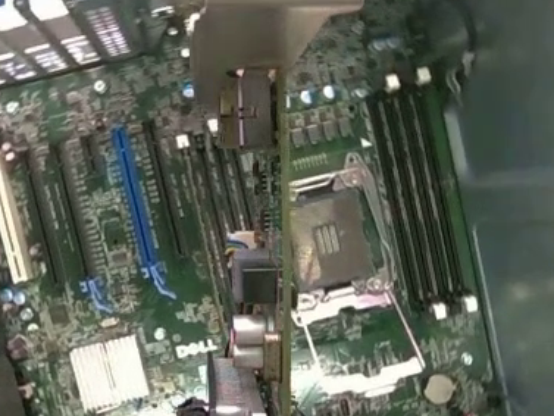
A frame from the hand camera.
How far away from the viewer does point <307, 94> sit, in mm? A rough figure will do. -> About 376 mm.
Which is farther out, point <553, 334> or point <322, 112>? -> Point <322, 112> is deeper.
Is point <210, 312> less than 800 mm from the camera? (yes/no) -> Yes
